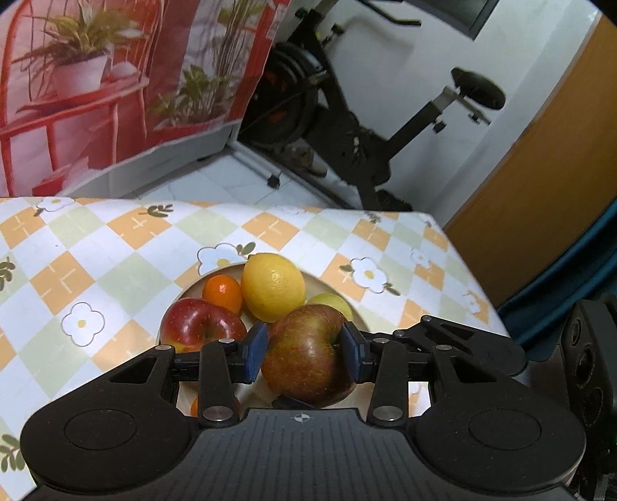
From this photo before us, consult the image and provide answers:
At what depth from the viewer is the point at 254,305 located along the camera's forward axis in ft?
0.78

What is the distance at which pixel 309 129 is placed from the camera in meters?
1.14

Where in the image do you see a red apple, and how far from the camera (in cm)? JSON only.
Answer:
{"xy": [201, 322], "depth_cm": 17.9}

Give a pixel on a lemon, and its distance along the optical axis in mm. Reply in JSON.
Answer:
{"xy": [273, 287], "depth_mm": 234}

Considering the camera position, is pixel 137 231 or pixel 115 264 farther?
pixel 137 231

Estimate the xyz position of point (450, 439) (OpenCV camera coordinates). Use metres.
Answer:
(0.032, 0.039, 0.048)

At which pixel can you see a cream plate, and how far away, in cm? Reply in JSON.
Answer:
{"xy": [318, 281], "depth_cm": 28.8}

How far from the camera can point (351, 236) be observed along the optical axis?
0.40m

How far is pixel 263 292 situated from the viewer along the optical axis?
0.23m

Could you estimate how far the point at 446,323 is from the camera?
18.6cm

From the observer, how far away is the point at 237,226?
0.34 metres

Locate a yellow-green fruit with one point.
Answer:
(334, 303)

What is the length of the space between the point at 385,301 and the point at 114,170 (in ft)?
2.74

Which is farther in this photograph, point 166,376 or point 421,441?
point 166,376

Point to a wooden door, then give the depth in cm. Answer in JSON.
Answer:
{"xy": [540, 193], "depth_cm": 54.2}

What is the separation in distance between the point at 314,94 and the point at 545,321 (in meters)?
1.13

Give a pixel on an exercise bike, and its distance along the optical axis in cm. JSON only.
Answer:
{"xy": [347, 127], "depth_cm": 94.4}

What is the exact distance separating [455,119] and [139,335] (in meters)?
1.33

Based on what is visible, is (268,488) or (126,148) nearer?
(268,488)

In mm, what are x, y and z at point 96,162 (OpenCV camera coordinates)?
(-566, -269, 612)

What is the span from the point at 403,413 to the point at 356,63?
1.40 meters

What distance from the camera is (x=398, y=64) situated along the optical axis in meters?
1.00

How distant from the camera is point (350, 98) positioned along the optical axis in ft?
3.90
